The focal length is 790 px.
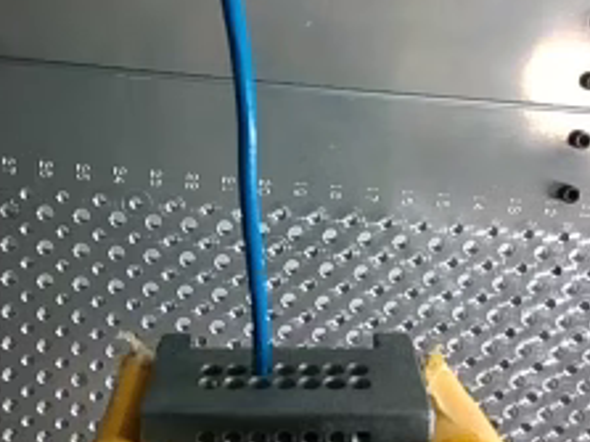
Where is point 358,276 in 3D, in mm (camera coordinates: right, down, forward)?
(37, 32, 458)

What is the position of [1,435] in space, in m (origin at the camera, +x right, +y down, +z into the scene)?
(-0.178, 0.130, 0.473)

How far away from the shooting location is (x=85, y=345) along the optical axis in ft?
1.511

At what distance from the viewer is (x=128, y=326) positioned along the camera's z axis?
45.9cm

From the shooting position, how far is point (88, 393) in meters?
0.468

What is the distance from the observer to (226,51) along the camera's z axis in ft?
1.389

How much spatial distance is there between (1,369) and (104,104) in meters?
0.169

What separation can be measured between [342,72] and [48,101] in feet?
0.515

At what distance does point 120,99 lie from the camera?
16.82 inches

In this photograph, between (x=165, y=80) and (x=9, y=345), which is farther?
(x=9, y=345)

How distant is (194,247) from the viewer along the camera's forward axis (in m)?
0.449

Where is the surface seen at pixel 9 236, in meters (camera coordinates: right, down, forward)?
(-0.160, 0.009, 0.443)

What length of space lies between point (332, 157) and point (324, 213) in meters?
0.031

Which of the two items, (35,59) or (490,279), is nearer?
(35,59)

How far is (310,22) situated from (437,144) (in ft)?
0.309

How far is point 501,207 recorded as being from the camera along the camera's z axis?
449 millimetres

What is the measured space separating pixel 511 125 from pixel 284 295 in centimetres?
15.6

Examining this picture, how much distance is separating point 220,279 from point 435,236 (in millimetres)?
124

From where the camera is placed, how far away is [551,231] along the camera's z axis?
0.454 metres

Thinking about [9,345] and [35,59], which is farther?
[9,345]

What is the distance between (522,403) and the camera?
1.572 ft
